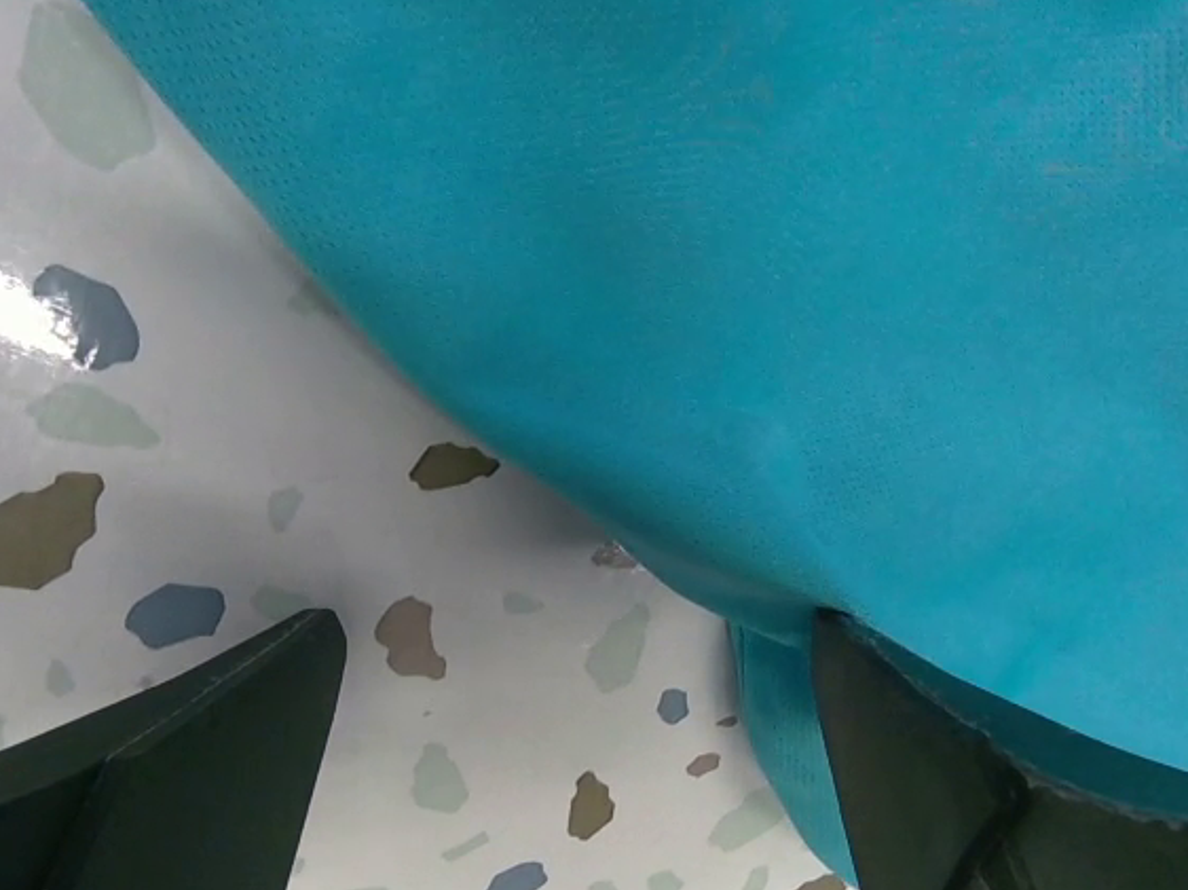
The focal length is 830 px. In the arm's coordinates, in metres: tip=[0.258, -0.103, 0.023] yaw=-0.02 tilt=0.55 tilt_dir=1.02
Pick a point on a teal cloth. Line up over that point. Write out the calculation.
Teal cloth: pixel (869, 288)
Where the gripper would land: (551, 586)
Gap right in the image ≈ 0.056 m
Gap up in the image ≈ 0.058 m
Image right, in the arm's axes = (cos(yaw), sin(yaw)) = (cos(-0.02), sin(-0.02)) = (1.000, -0.020)
Image up, in the arm's axes = (-sin(yaw), cos(yaw)) = (0.020, 1.000)
Move = gap right × image right + gap up × image up = 0.056 × (1.000, -0.020) + 0.058 × (0.020, 1.000) = (0.057, 0.057) m
Goal = tip + move = (0.258, -0.103) + (0.057, 0.057) = (0.315, -0.046) m
Distance to move = √(0.057² + 0.057²) = 0.081 m
Lined up before the move (within 0.02 m)? 0.081 ≥ 0.02, so no
